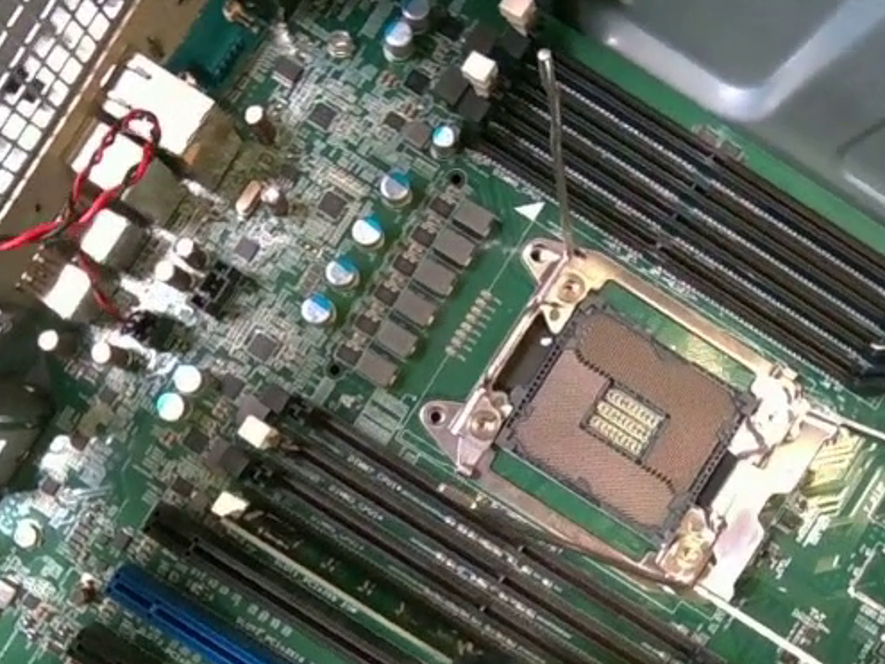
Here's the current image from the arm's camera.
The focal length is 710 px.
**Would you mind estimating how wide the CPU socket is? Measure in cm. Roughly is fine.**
9 cm

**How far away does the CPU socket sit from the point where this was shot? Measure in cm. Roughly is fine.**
21 cm

